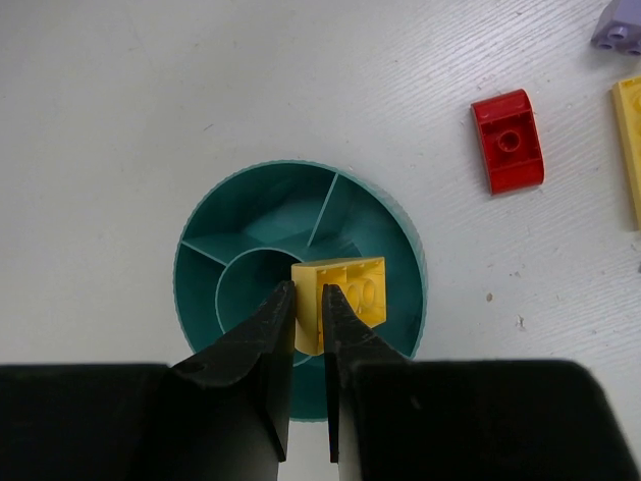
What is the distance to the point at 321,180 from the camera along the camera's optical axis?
0.881 ft

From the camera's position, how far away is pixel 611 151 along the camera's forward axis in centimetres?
24.7

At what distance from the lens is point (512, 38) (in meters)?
0.26

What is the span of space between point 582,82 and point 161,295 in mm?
360

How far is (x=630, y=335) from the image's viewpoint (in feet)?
0.84

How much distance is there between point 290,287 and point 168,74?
0.27 m

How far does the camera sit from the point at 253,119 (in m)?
0.31

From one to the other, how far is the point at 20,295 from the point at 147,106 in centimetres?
24.6

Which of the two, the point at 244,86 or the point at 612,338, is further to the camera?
the point at 244,86

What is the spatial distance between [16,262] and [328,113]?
0.35 meters

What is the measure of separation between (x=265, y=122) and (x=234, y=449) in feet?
0.92

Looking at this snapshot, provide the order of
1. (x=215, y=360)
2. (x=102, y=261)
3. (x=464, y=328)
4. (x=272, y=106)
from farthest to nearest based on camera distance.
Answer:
(x=102, y=261) > (x=272, y=106) > (x=464, y=328) > (x=215, y=360)

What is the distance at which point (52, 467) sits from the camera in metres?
0.03

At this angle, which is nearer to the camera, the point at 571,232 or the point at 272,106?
the point at 571,232

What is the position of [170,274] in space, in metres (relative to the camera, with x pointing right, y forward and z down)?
(-0.133, 0.353, 0.030)

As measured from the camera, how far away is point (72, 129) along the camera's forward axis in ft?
1.20

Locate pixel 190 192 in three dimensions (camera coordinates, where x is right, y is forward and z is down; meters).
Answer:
(-0.110, 0.338, -0.041)

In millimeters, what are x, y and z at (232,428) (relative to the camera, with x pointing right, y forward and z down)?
(-12, 55, 26)

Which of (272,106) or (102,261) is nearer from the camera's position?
(272,106)

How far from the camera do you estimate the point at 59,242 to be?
386mm

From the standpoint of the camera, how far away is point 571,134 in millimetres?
253

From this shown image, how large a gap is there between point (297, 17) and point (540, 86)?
0.577ft

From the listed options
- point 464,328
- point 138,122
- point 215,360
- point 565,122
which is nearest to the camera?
point 215,360
